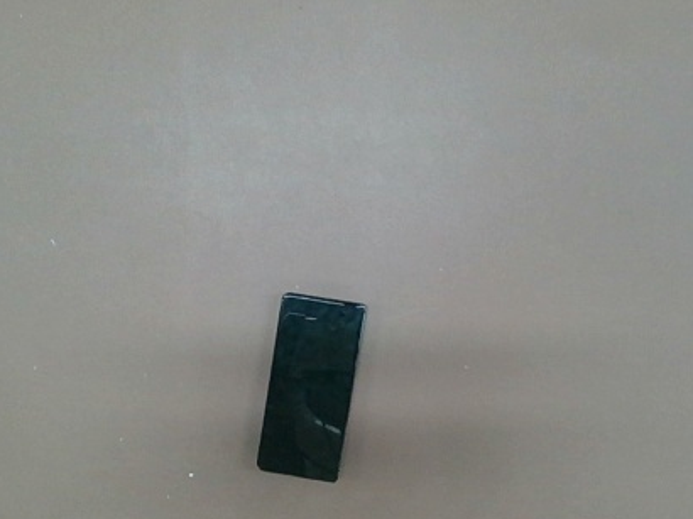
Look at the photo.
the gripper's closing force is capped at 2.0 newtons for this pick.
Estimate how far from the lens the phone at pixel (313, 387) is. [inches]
Roughly 21.7 in

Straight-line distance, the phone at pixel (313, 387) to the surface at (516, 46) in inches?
Roughly 12.9 in

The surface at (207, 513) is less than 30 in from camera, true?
Yes

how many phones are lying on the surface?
just one

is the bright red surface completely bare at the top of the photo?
the surface is greyish-brown, not red

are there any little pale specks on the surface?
yes, a few

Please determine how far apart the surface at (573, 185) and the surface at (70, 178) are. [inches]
Roughly 16.6 in

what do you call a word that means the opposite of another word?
an antonym

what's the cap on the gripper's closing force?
the closing force is capped at 2.0 newtons.

